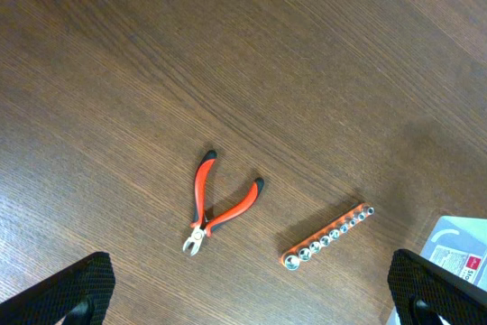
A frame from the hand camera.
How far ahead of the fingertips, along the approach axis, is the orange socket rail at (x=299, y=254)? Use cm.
17.3 cm

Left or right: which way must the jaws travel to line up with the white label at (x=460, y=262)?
Right

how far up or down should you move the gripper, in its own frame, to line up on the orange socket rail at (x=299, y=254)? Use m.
Down by 0.158 m

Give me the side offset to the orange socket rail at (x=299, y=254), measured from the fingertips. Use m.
Right by 0.051 m

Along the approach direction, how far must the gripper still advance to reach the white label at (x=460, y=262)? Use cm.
15.4 cm

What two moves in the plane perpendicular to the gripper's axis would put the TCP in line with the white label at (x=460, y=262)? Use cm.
Right by 21.4 cm and down by 15.1 cm

